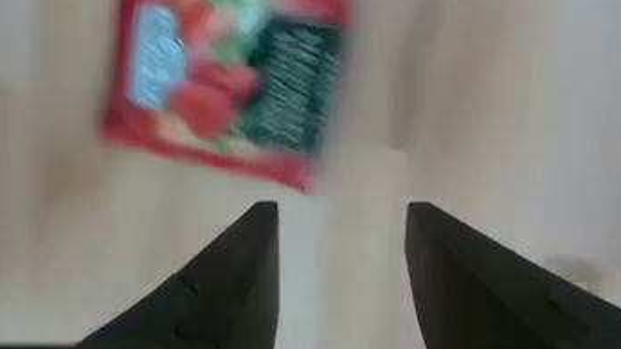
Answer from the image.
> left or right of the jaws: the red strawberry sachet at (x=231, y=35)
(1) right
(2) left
(2)
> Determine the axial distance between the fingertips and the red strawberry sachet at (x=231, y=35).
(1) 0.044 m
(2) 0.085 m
(2)
